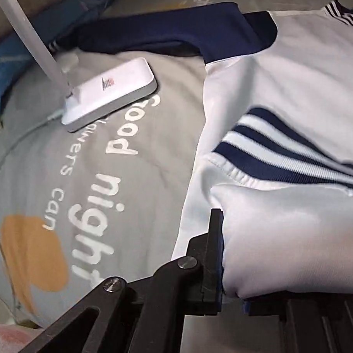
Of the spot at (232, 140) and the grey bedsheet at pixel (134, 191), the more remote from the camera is the grey bedsheet at pixel (134, 191).
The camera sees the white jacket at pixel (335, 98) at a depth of 0.201 meters.
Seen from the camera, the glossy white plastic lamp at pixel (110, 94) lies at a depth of 0.265 meters.
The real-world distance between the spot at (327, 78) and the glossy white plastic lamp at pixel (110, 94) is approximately 0.262 meters.
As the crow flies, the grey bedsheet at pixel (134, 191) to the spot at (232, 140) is 0.093 meters.
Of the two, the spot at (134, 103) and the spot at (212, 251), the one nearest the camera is the spot at (212, 251).
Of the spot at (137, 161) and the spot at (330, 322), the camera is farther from the spot at (137, 161).
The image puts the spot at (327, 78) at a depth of 0.222 meters.
